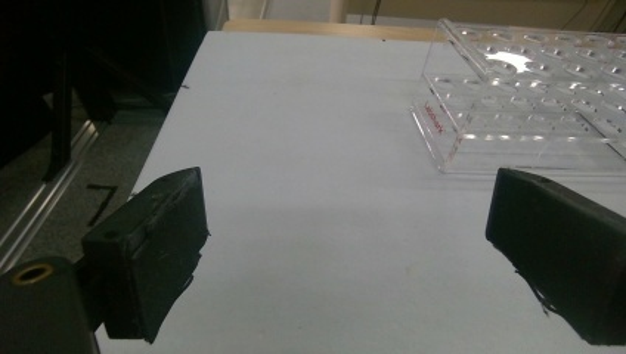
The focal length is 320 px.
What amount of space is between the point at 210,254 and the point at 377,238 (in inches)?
3.52

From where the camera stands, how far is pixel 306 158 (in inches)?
8.69

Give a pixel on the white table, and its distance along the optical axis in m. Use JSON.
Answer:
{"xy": [310, 148], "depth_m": 0.229}

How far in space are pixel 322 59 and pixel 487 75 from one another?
19.1cm

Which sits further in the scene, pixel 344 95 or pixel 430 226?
pixel 344 95

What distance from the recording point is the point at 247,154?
8.64 inches

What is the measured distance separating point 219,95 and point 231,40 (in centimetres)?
11.3

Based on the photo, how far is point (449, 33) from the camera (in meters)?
0.21

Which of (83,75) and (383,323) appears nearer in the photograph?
(383,323)

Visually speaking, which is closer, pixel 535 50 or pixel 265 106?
pixel 535 50

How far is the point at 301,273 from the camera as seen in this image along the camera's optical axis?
160 millimetres

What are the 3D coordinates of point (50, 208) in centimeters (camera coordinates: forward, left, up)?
(98.1, 80.7, -9.7)

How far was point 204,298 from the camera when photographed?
14.7 centimetres

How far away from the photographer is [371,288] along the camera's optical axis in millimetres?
156

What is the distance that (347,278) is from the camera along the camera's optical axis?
160mm

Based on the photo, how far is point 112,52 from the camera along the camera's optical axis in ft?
3.92

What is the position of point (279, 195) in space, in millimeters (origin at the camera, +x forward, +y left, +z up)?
(195, 20, -11)

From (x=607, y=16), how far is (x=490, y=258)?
1.86m

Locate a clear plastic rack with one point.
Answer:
(517, 111)
